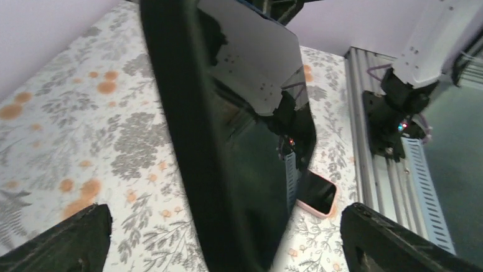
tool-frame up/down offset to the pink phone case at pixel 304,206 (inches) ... 9.8 down
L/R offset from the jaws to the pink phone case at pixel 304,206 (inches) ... 5.4 right
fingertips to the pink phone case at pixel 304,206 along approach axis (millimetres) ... 282
